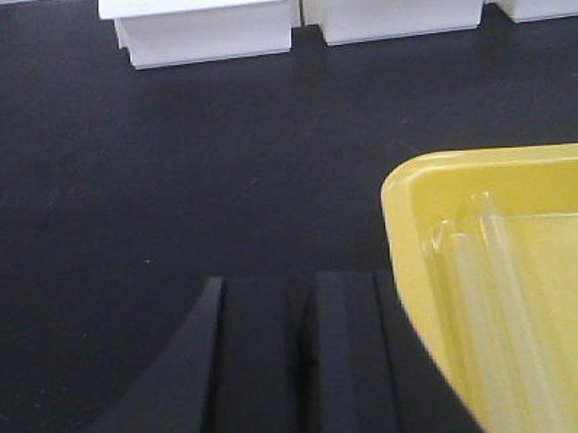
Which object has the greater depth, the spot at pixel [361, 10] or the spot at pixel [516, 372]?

the spot at pixel [361, 10]

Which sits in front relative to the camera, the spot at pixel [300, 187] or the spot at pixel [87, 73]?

the spot at pixel [300, 187]

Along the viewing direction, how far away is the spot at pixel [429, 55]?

approx. 550mm

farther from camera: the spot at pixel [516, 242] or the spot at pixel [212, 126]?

the spot at pixel [212, 126]

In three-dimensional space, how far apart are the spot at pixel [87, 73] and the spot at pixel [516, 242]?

approx. 372mm

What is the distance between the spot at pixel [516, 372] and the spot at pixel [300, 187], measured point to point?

approx. 167mm

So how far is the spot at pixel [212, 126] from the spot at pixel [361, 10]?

approx. 165mm

